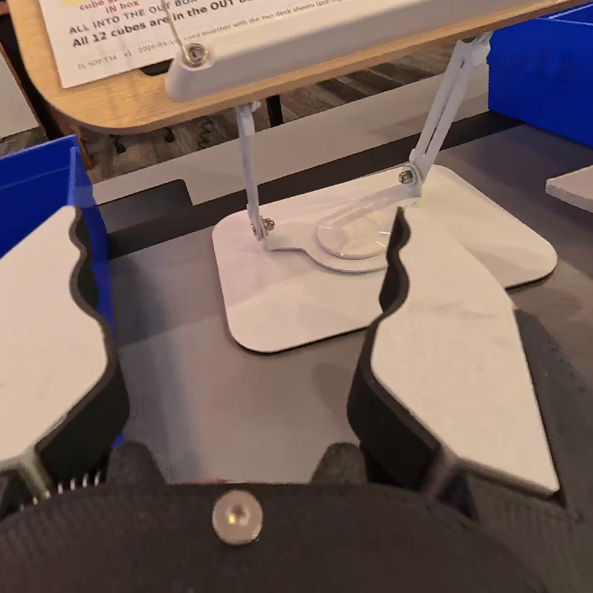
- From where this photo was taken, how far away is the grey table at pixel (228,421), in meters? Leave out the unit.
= 0.241
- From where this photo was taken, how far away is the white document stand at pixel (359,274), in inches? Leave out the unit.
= 11.9
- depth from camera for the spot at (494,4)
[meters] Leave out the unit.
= 0.192
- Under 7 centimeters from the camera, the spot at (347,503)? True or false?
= True.
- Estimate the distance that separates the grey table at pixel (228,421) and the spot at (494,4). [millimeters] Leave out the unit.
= 256
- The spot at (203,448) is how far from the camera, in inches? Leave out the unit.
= 9.1
